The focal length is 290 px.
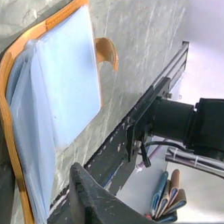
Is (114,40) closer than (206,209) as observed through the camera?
Yes

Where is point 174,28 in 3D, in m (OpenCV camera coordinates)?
(0.106, -0.146, 0.557)

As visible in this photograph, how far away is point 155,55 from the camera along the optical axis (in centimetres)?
48.2

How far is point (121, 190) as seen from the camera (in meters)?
0.461

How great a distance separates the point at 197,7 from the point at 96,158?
0.491 meters

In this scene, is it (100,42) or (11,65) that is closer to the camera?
(11,65)

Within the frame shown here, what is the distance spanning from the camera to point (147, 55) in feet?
1.437

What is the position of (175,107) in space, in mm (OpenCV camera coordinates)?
(96, -6, 488)

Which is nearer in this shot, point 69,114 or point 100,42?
point 69,114

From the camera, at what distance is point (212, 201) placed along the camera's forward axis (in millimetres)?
1116

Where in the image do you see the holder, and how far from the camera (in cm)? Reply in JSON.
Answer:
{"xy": [51, 97], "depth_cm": 19.9}

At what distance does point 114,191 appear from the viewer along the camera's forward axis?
424 mm

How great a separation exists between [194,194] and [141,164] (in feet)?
2.100

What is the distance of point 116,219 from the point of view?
0.077m

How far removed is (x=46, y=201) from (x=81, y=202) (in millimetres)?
101

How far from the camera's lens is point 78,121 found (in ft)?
0.775

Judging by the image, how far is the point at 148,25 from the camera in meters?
0.407

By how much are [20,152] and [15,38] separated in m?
0.067
